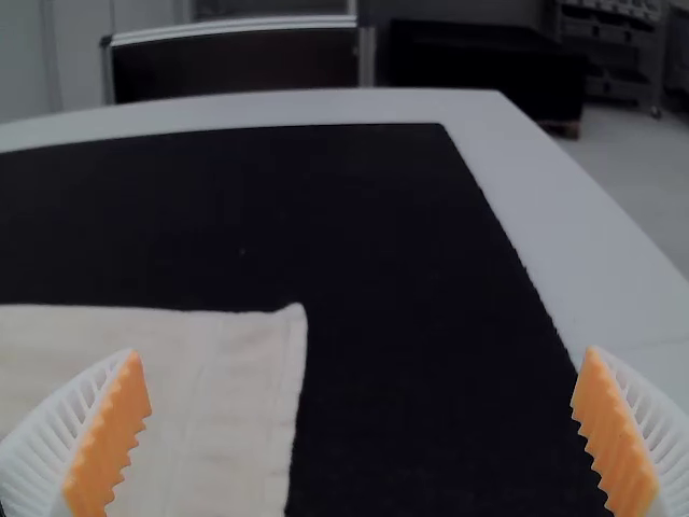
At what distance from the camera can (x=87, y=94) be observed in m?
3.411

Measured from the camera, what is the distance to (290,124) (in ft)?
2.903

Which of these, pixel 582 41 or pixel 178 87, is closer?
pixel 178 87

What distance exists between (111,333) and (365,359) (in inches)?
7.79

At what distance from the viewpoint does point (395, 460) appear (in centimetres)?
33.2

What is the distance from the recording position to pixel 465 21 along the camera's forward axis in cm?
372.0

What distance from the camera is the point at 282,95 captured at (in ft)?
3.425

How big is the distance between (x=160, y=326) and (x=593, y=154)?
3.015 meters

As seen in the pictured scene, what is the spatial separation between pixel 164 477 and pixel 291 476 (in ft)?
0.247

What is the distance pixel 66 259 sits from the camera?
52.3 centimetres

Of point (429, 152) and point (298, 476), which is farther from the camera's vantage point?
point (429, 152)

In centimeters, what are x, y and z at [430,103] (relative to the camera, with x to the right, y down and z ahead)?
(13.5, -28.9, 99.9)

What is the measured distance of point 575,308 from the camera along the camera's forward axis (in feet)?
1.601

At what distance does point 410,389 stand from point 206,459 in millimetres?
142

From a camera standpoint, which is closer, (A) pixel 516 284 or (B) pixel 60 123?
(A) pixel 516 284

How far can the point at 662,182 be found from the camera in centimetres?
270.5

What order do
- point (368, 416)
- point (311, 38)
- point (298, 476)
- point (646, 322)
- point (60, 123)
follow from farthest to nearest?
1. point (311, 38)
2. point (60, 123)
3. point (646, 322)
4. point (368, 416)
5. point (298, 476)

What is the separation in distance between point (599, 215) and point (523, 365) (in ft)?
1.050

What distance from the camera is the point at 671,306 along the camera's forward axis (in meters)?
0.489

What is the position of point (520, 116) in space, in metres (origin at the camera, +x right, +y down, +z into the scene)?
(0.290, -0.263, 0.963)

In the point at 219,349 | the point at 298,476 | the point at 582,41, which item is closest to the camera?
the point at 298,476

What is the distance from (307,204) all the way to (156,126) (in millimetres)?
424

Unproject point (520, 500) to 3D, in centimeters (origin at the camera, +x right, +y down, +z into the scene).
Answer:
(9.5, 13.1, 30.2)
